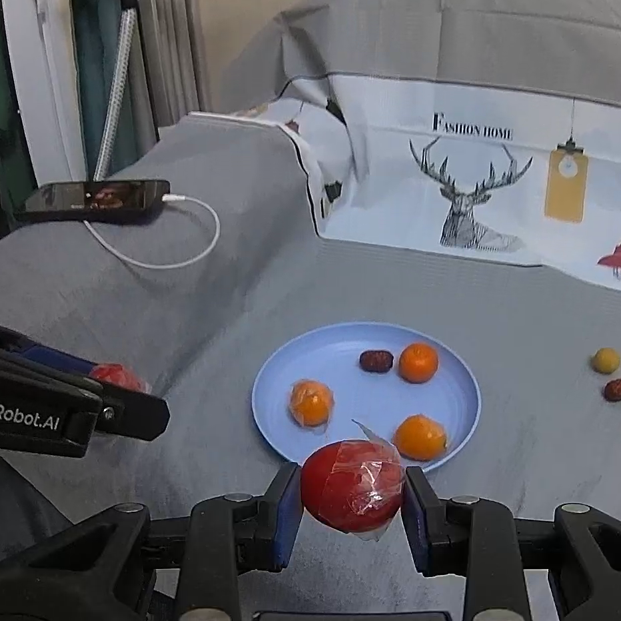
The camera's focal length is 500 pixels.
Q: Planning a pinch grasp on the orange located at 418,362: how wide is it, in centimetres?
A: 3.8 centimetres
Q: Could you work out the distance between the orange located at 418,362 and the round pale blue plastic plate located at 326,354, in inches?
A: 3.7 inches
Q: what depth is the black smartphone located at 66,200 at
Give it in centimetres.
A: 42.6 centimetres
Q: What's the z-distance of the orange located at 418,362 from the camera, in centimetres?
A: 46.3 centimetres
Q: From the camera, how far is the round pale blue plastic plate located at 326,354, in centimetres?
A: 49.6 centimetres
